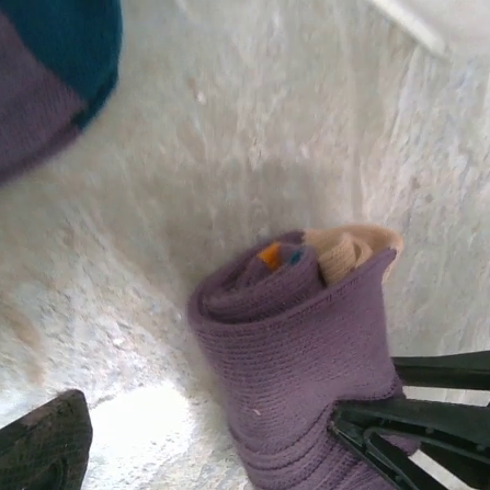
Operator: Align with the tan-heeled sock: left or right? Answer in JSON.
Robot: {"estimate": "right"}
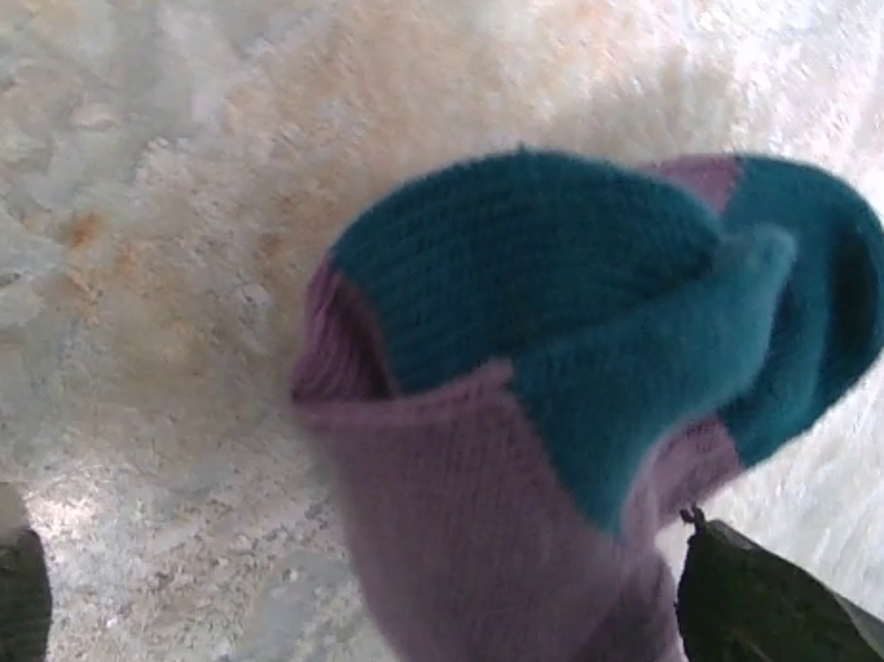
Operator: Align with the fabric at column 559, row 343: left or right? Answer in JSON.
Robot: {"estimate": "right"}
